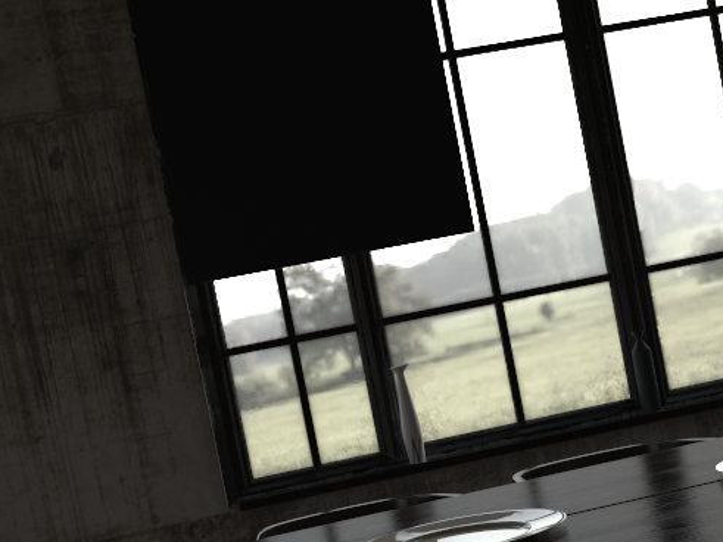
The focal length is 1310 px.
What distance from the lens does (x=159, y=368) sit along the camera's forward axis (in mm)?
5127

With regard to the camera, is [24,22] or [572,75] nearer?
[24,22]

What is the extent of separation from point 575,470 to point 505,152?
6.09 feet

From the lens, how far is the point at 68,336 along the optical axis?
16.6 feet

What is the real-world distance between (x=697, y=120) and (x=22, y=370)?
10.0ft

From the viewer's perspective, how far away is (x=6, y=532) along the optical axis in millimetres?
4939

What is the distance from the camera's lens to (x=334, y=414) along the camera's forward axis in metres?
5.37

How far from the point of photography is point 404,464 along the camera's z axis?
534 centimetres

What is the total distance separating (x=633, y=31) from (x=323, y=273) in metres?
1.71

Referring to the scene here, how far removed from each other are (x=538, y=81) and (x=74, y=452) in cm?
249

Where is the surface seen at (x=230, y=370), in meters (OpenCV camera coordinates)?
(-0.53, 0.40, 5.29)

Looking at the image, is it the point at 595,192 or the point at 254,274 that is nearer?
the point at 254,274

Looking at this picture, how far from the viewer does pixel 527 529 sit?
319cm

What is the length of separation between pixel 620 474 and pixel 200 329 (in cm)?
202

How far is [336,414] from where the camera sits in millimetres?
5368

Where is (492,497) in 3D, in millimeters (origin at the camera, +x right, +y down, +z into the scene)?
(395, 679, 3908)

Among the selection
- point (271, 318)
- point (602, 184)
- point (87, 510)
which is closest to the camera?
point (87, 510)

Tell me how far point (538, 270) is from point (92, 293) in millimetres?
1879

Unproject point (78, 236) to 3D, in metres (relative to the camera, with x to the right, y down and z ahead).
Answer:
(-1.11, -0.14, 5.11)

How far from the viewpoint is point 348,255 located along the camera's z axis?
5366mm

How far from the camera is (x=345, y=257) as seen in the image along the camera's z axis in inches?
214

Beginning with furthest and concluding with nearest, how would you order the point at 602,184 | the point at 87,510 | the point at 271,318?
the point at 602,184, the point at 271,318, the point at 87,510
